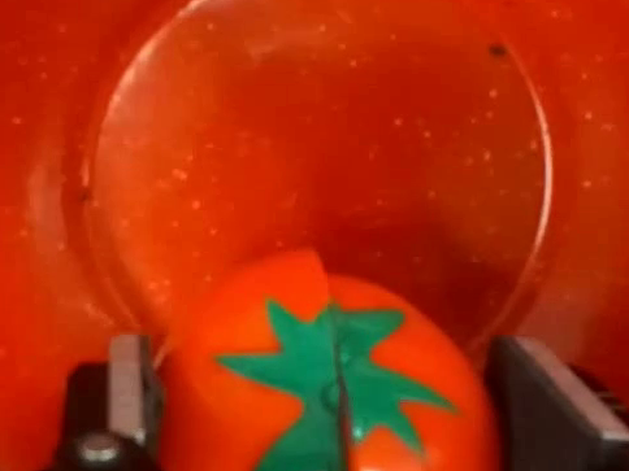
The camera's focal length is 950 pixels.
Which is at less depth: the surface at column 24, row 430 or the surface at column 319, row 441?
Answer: The surface at column 319, row 441
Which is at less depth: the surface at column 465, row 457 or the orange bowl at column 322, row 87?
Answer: The surface at column 465, row 457
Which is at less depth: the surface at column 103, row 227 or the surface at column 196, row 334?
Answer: The surface at column 196, row 334
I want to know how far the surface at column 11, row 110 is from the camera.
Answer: 17.6 centimeters
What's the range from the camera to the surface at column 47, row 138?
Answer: 18.3 centimeters
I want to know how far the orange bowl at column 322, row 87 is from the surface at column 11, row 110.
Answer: 6.0 centimeters
